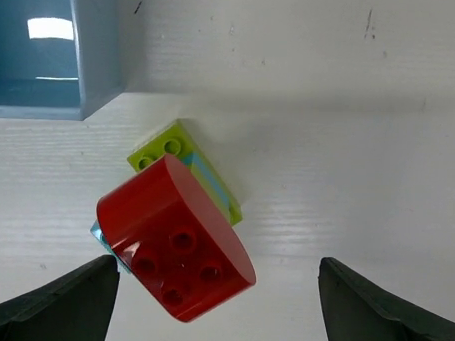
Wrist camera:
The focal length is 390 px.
Please say which way the light blue bin at (24,47) must be moved horizontally for it to be centred in this photo.

Right.

Relative to the gripper, is the red curved plastic brick at (161,224) on the right or the left in this photo?

Left.

Is the red curved plastic brick at (161,224) supposed to come closer to the camera or go farther from the camera to get to the light blue bin at (24,47)?

Farther.

Would the fingertips overshoot the yellow-green brick at (175,141) if the gripper advanced 5 centimeters? Answer yes or no.

No.

